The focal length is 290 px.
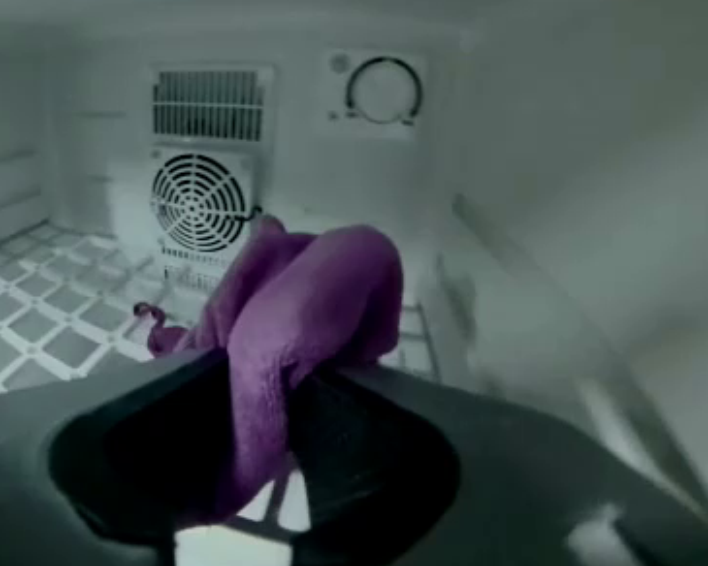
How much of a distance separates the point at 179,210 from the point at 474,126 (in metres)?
0.20

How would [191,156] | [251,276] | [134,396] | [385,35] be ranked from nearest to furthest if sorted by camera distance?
[134,396] < [251,276] < [385,35] < [191,156]

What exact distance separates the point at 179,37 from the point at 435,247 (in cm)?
20.7

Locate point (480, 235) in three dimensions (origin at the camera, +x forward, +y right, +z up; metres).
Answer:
(0.136, 0.058, 0.020)

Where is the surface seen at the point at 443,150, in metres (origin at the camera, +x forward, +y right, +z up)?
(0.158, 0.054, 0.072)

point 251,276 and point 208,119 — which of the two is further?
point 208,119

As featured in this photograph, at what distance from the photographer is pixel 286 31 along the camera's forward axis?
4.84 inches

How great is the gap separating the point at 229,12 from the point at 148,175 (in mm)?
130

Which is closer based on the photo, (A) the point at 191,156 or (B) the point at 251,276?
(B) the point at 251,276

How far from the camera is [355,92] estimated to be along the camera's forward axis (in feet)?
0.48

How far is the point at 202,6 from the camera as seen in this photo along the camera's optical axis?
0.342ft

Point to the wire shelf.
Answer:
(16,299)

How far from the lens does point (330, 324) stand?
0.300 feet

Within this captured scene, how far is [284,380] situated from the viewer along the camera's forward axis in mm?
89

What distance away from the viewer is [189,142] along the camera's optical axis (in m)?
0.16

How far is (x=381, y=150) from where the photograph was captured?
164 millimetres

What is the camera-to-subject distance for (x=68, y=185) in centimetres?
17.5

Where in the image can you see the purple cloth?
(297, 299)

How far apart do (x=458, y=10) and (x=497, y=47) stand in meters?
0.03
